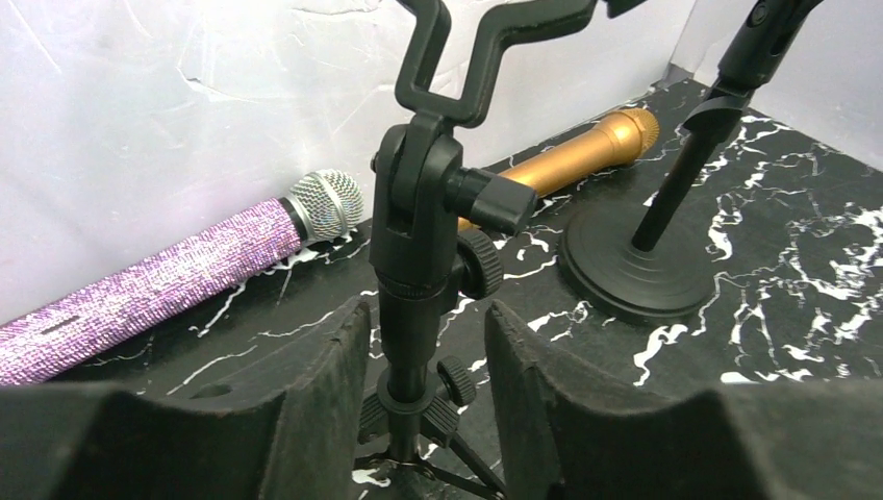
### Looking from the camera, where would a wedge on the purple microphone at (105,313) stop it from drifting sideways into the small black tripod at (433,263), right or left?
right

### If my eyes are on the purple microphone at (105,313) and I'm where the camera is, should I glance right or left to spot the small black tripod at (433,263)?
right

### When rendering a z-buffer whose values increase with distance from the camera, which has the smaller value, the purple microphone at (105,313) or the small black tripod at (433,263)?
the small black tripod

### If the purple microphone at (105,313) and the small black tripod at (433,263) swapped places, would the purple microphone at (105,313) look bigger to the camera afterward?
yes

